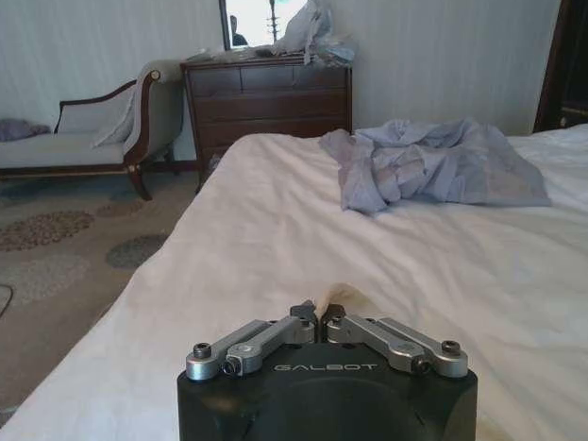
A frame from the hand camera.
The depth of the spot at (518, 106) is 3.03 m.
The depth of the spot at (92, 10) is 2.83 m.
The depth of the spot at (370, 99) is 3.05 m.
